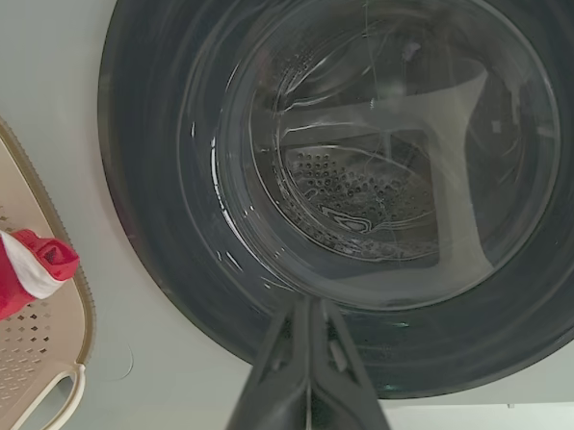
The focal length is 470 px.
1. From where the camera stands, is the white washing machine at (17, 22) or point (96, 365) closer?
(a) point (96, 365)
(b) the white washing machine at (17, 22)
(b) the white washing machine at (17, 22)
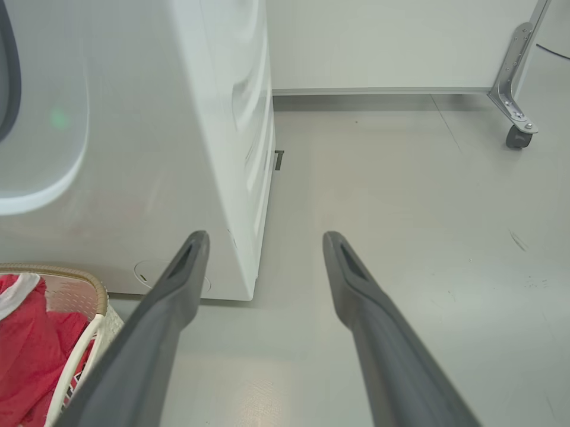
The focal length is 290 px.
2. From where the camera stands, is the washing machine at (171, 149) or point (325, 166) closer?
(a) the washing machine at (171, 149)
(b) point (325, 166)
(a) the washing machine at (171, 149)
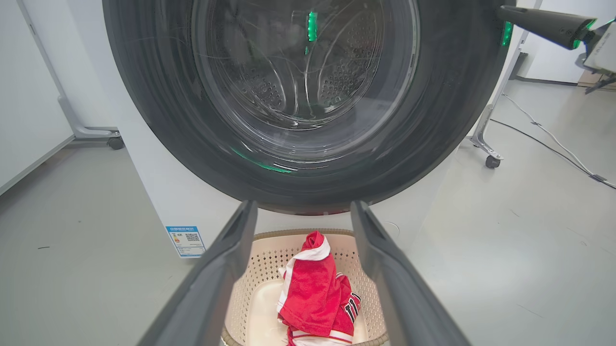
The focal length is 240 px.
3. From where the camera stands, is point (432, 109) or point (337, 115) closer?
(a) point (432, 109)
(b) point (337, 115)
(a) point (432, 109)
